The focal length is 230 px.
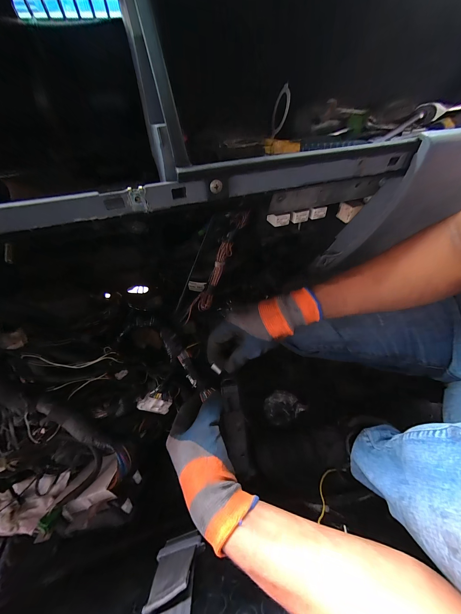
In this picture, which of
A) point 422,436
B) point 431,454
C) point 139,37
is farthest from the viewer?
point 422,436

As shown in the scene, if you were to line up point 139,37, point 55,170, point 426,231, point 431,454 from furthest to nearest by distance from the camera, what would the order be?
point 55,170 > point 426,231 > point 431,454 > point 139,37

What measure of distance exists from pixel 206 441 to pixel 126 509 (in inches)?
7.09

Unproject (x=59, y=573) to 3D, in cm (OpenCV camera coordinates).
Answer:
(-26.1, 40.8, 34.8)

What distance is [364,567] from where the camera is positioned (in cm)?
18.5

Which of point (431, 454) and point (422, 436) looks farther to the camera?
point (422, 436)

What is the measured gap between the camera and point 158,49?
0.164 meters

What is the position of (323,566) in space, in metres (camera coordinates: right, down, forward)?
(0.077, 0.215, 0.189)

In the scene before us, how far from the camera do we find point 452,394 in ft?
1.127

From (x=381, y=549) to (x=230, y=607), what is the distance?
16.2cm

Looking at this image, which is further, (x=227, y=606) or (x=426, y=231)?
(x=426, y=231)

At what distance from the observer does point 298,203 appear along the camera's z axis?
0.949ft

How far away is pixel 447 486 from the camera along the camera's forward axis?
170 mm

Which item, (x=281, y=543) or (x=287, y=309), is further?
(x=287, y=309)

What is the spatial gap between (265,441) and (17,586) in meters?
0.439

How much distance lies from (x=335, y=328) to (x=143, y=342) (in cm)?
40.3

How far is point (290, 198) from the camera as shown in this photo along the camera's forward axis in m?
0.275

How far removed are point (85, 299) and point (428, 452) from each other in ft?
1.851

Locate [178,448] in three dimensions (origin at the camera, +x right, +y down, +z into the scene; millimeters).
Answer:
(-63, 172, 276)

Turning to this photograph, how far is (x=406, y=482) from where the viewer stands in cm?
22.9

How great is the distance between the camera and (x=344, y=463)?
41.7cm

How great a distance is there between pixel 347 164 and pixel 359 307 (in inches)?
6.90

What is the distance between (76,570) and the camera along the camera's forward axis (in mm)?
348
